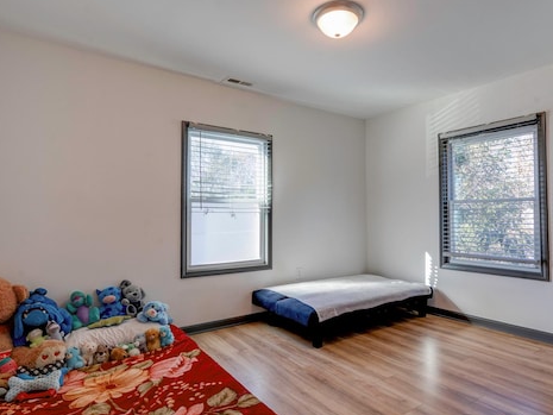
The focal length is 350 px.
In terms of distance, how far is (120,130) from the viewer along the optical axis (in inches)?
123

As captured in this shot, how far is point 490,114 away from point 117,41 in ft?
11.3

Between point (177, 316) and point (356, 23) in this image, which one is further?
point (177, 316)

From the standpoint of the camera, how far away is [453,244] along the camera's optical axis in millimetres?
3771

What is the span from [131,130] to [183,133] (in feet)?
1.50

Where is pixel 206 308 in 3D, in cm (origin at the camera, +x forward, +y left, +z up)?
(352, 68, -99)

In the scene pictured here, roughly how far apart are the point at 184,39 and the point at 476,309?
12.1 feet

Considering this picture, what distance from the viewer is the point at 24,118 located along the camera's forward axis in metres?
2.75

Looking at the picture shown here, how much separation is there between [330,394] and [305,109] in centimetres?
313

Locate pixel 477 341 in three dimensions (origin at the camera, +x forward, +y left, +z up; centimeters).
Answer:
(309, -182, -121)

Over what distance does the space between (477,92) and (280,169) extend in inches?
87.9

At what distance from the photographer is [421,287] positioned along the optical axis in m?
3.84

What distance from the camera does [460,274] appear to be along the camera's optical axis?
3687 millimetres

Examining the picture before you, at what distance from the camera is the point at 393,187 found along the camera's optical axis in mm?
4450

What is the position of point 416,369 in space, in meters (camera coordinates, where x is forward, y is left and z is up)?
(2.59, -1.05, -1.21)

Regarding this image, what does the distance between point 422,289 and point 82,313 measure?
3.25m

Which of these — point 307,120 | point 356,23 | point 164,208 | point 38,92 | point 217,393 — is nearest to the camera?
point 217,393

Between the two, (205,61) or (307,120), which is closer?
(205,61)

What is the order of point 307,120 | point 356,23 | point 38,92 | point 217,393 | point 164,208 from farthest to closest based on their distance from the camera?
point 307,120
point 164,208
point 38,92
point 356,23
point 217,393

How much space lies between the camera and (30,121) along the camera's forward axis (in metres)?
2.77

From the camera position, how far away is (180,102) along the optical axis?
342cm

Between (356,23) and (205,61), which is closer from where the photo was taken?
(356,23)

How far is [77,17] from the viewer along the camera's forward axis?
2.49 meters
